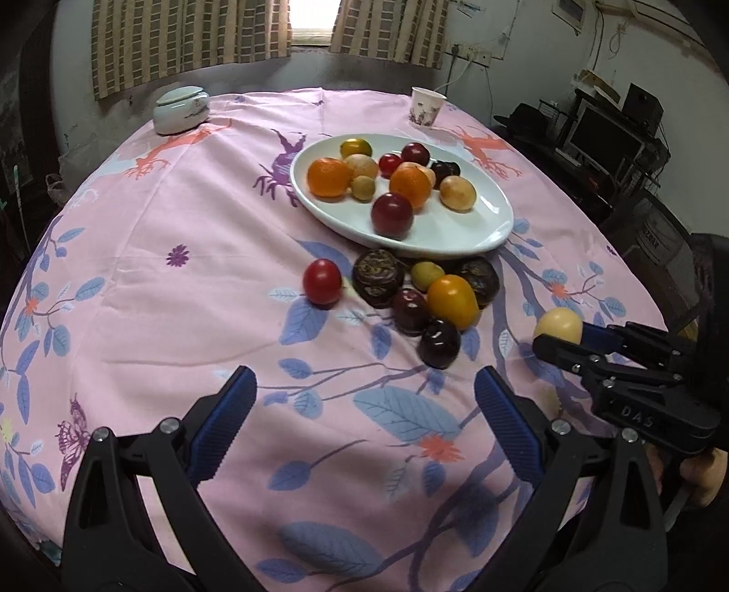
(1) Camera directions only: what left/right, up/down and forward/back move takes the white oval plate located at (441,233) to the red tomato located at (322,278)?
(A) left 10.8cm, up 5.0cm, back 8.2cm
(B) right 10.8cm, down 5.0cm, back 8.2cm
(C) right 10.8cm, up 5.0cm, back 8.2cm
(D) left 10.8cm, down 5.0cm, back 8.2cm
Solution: (D) left 10.8cm, down 5.0cm, back 8.2cm
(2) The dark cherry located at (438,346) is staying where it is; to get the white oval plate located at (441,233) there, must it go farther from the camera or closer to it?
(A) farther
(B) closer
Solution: (B) closer
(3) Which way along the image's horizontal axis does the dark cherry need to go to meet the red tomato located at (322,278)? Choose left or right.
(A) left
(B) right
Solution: (A) left
